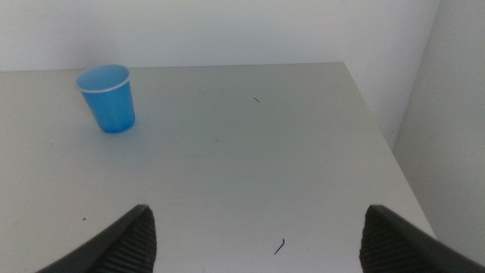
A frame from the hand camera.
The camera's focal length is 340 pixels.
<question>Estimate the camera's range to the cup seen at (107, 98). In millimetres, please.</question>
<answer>446mm</answer>
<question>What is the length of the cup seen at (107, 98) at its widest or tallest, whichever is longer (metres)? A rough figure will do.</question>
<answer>0.09m</answer>
